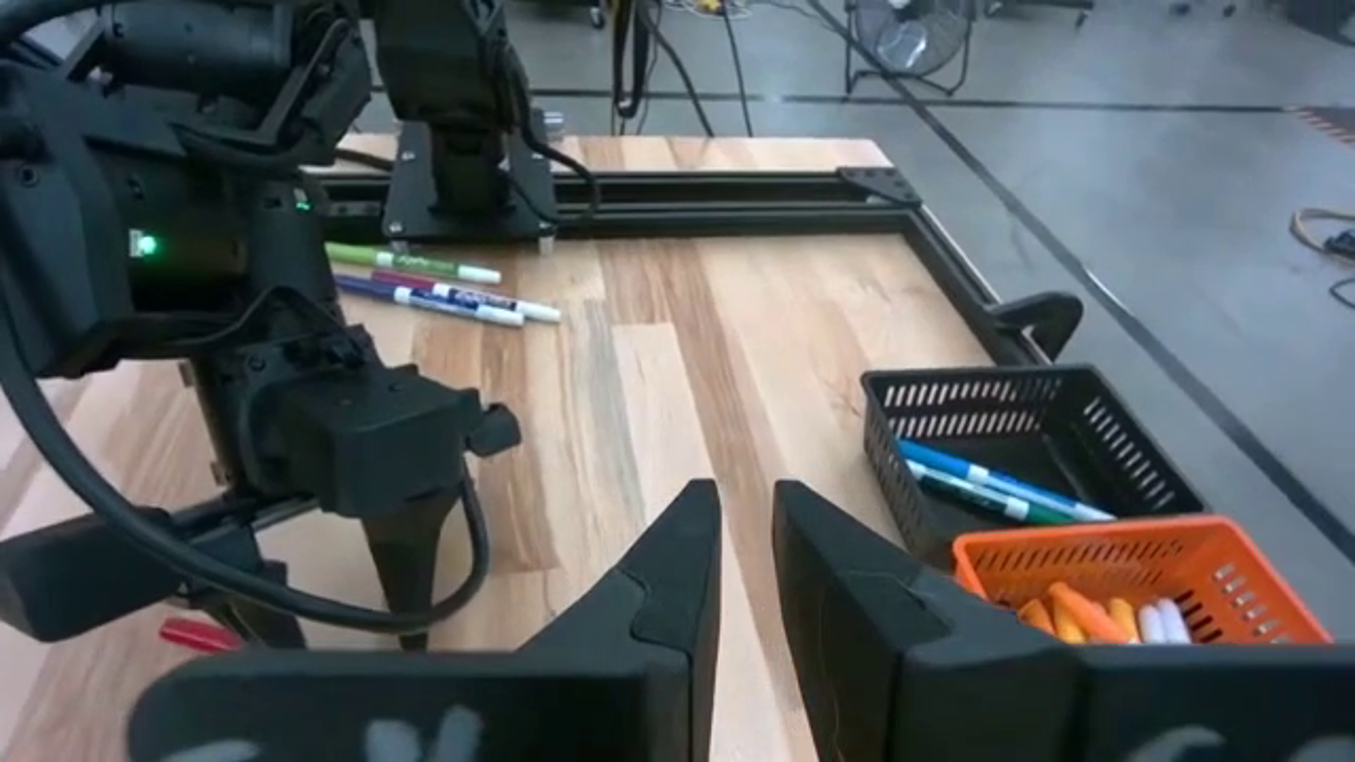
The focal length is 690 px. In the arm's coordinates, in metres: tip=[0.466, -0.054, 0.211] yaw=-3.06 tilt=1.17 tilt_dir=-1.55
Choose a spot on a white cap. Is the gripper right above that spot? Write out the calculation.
White cap: at (468, 274)
Where the gripper would land: below the image
Error right in the image: about -0.132 m
Error up in the image: about 0.344 m
Image right, in the arm's axes = (cos(yaw), sin(yaw)) = (cos(-3.06), sin(-3.06)) = (-0.997, -0.082)
Image up, in the arm's axes = (-sin(yaw), cos(yaw)) = (0.082, -0.997)
Move = error right * image right + error up * image up = -0.132 * (-0.997, -0.082) + 0.344 * (0.082, -0.997) = (0.160, -0.332) m
Target = tip + move = (0.466, -0.054) + (0.160, -0.332) = (0.626, -0.386) m
Length of the move = sqrt(0.160^2 + (-0.332)^2) = 0.369 m
Lined up (within 0.02 m)? 0.369 >= 0.02, so no
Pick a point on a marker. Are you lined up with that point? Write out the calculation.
Marker: at (947, 464)
Where the gripper would land: below the image
Error right in the image: about 0.175 m
Error up in the image: about 0.191 m
Image right, in the arm's axes = (cos(yaw), sin(yaw)) = (cos(-3.06), sin(-3.06)) = (-0.997, -0.082)
Image up, in the arm's axes = (-sin(yaw), cos(yaw)) = (0.082, -0.997)
Move = error right * image right + error up * image up = 0.175 * (-0.997, -0.082) + 0.191 * (0.082, -0.997) = (-0.159, -0.205) m
Target = tip + move = (0.466, -0.054) + (-0.159, -0.205) = (0.307, -0.259) m
Length of the move = sqrt((-0.159)^2 + (-0.205)^2) = 0.259 m
Lined up (within 0.02 m)? 0.259 >= 0.02, so no
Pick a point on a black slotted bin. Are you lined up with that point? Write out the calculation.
Black slotted bin: at (1032, 422)
Where the gripper would land: below the image
Error right in the image: about 0.243 m
Error up in the image: about 0.231 m
Image right, in the arm's axes = (cos(yaw), sin(yaw)) = (cos(-3.06), sin(-3.06)) = (-0.997, -0.082)
Image up, in the arm's axes = (-sin(yaw), cos(yaw)) = (0.082, -0.997)
Move = error right * image right + error up * image up = 0.243 * (-0.997, -0.082) + 0.231 * (0.082, -0.997) = (-0.223, -0.250) m
Target = tip + move = (0.466, -0.054) + (-0.223, -0.250) = (0.243, -0.304) m
Length of the move = sqrt((-0.223)^2 + (-0.250)^2) = 0.335 m
Lined up (within 0.02 m)? 0.335 >= 0.02, so no
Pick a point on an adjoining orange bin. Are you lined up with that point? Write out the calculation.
Adjoining orange bin: at (1182, 559)
Where the gripper would land: below the image
Error right in the image: about 0.272 m
Error up in the image: about 0.122 m
Image right, in the arm's axes = (cos(yaw), sin(yaw)) = (cos(-3.06), sin(-3.06)) = (-0.997, -0.082)
Image up, in the arm's axes = (-sin(yaw), cos(yaw)) = (0.082, -0.997)
Move = error right * image right + error up * image up = 0.272 * (-0.997, -0.082) + 0.122 * (0.082, -0.997) = (-0.261, -0.144) m
Target = tip + move = (0.466, -0.054) + (-0.261, -0.144) = (0.205, -0.198) m
Length of the move = sqrt((-0.261)^2 + (-0.144)^2) = 0.298 m
Lined up (within 0.02 m)? 0.298 >= 0.02, so no
